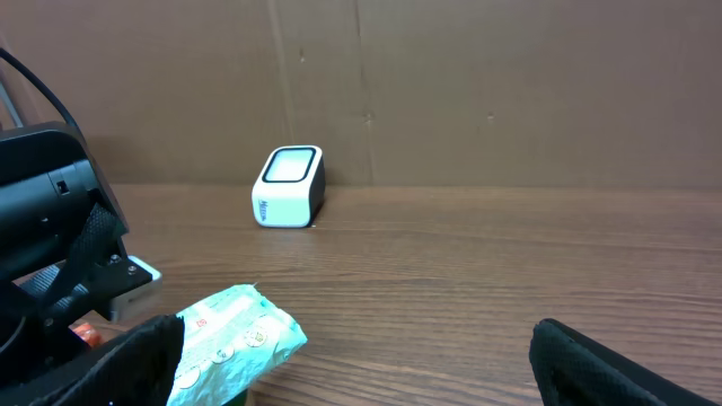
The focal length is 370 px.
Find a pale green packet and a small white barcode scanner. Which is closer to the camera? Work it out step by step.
Pale green packet: pixel (244, 336), depth ≈ 21.5 cm
Small white barcode scanner: pixel (289, 187), depth ≈ 52.2 cm
Depths: 21.5 < 52.2
Closer to the camera: pale green packet
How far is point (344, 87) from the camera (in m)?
0.593
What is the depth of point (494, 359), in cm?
29.9
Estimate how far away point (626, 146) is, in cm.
51.8
